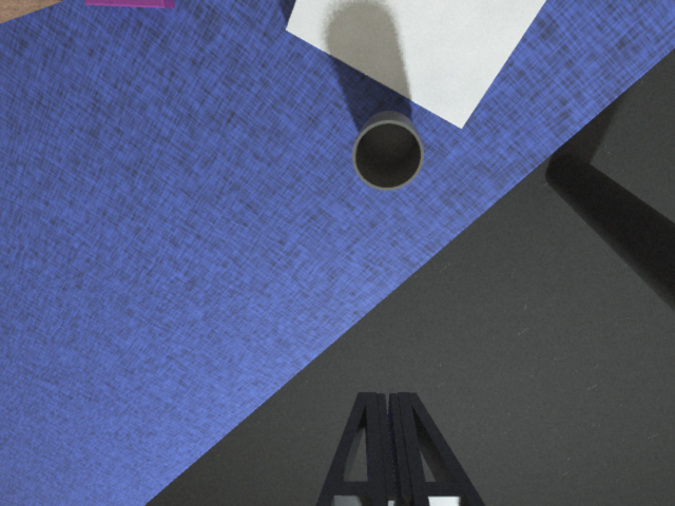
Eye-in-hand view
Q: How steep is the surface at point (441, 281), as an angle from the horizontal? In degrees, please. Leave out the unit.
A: 0
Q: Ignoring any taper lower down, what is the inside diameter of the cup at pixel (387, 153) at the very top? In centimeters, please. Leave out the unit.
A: 4.9
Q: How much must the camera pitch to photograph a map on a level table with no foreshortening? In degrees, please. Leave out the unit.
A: 31
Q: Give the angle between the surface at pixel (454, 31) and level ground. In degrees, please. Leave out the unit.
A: 0
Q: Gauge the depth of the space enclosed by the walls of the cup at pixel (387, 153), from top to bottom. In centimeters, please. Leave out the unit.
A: 5.3
